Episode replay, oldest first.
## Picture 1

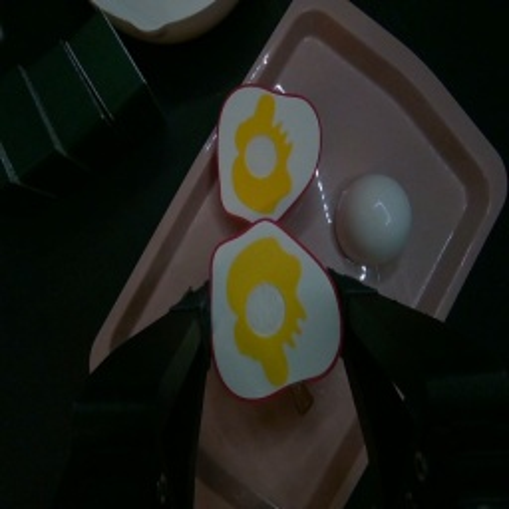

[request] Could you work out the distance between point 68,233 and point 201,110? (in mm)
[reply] 92
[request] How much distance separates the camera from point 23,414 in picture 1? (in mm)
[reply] 170
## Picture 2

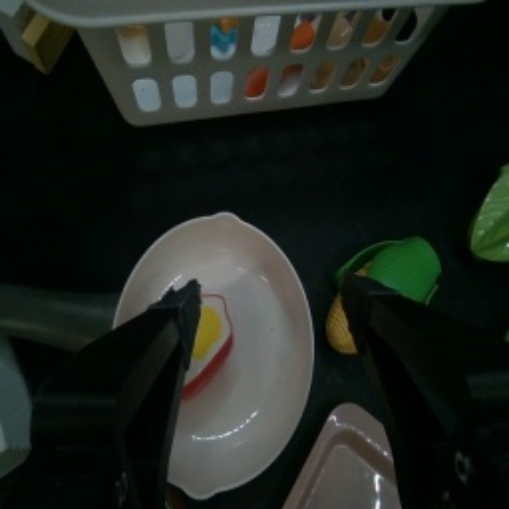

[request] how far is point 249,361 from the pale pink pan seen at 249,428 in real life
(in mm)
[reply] 29
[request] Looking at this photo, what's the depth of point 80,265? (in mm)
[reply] 199
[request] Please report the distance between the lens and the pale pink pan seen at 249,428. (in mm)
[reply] 184
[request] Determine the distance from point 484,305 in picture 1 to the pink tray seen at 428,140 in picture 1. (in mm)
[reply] 77
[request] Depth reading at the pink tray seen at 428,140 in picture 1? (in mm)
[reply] 174
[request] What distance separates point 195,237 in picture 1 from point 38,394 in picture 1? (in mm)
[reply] 109
